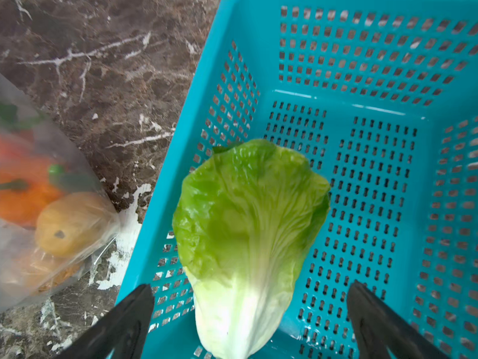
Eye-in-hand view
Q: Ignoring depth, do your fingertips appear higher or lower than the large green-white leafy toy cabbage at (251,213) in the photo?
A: lower
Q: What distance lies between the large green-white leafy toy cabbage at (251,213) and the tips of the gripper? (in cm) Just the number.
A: 5.4
